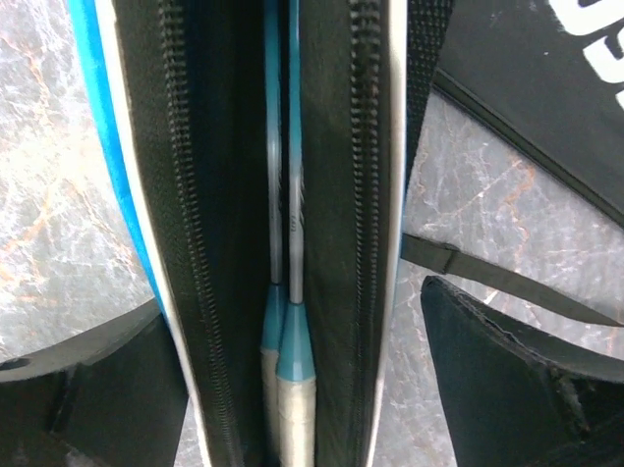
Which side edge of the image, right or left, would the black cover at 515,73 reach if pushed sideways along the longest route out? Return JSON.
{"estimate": "left"}
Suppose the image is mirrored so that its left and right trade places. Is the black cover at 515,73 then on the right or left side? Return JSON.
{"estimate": "left"}
